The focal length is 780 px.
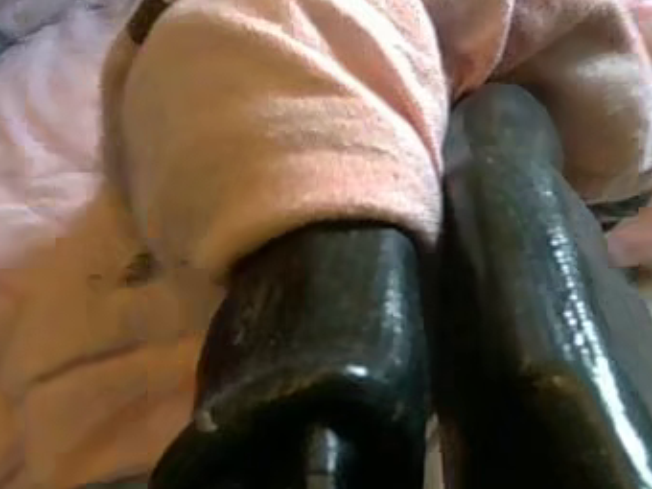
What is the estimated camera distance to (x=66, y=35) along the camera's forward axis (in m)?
0.533

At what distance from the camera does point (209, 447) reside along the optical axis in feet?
0.254

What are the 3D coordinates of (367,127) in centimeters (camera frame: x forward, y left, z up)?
(6.7, -0.4, 1.0)

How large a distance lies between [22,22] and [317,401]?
0.529 m

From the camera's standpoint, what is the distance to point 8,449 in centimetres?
34.5

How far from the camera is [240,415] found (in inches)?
3.05

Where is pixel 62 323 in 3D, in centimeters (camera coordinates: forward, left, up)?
(37.2, 12.4, -3.7)

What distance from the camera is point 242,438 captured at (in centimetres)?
7.8

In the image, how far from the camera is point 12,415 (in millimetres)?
350

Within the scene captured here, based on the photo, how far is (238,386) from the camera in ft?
0.262

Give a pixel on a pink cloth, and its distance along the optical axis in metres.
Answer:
[338, 46], 0.072 metres

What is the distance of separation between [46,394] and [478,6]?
0.308 meters

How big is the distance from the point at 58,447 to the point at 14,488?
0.082 ft

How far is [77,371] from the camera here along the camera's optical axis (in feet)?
1.166
